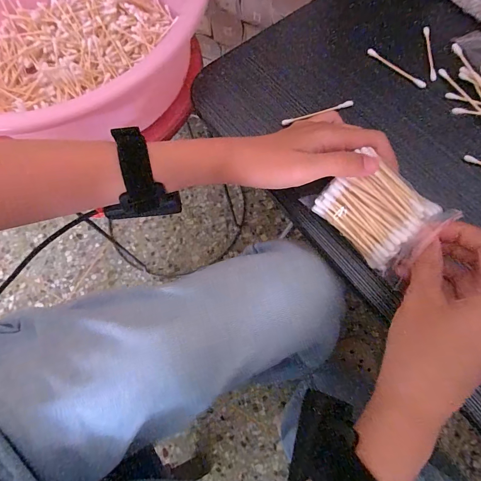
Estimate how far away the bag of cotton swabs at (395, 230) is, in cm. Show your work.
Edge pixels: (317, 196), (408, 277)
True size ≈ 9.1 cm
Size in the image = √((408 - 317)² + (277 - 196)²) = 122 px
Focal length ≈ 330 px
Distance = focal length · true size / size in the image = 330 · 9.1 / 122 = 24.6 cm
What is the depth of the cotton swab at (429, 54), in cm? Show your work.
Edge pixels: (426, 26), (434, 81)
True size ≈ 5.6 cm
Size in the image = √((434 - 426)² + (81 - 26)²) = 56 px
Distance = focal length · true size / size in the image = 330 · 5.6 / 56 = 33.0 cm
